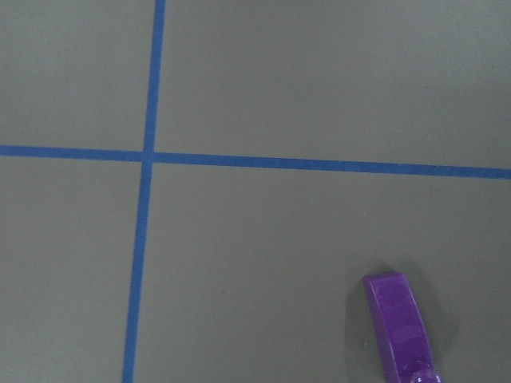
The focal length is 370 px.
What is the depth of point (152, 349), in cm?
32.6
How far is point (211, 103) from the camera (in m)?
0.35
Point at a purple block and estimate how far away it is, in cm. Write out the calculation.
Location: (403, 345)
Endpoints: (376, 336), (422, 324)
Size in pixels = √((422 − 376)² + (336 − 324)²) = 48 px
Real size ≈ 4.0 cm
Depth = focal length × real size / size in pixels = 370 × 4.0 / 48 = 30.8 cm
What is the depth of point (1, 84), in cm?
34.4
